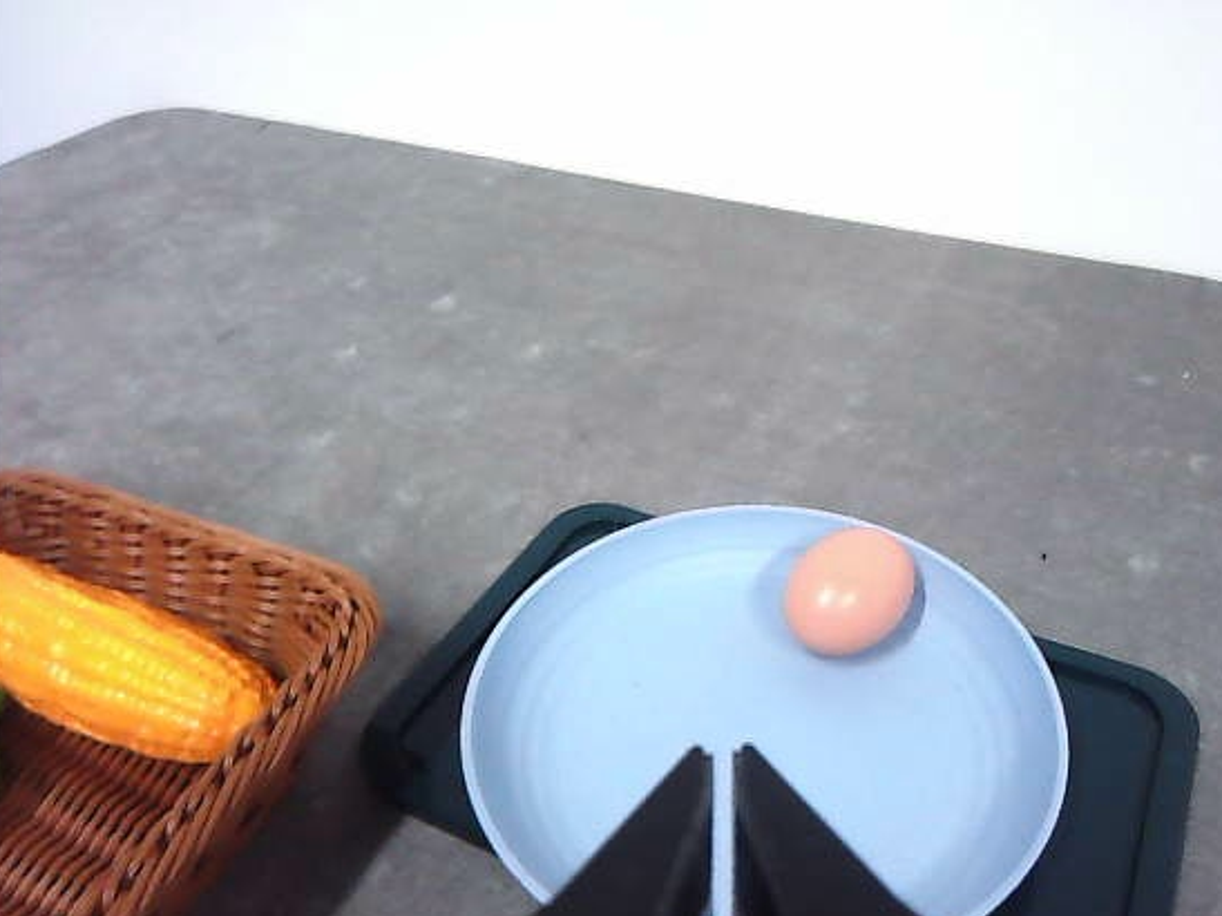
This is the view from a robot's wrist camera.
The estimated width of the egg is 5 cm.
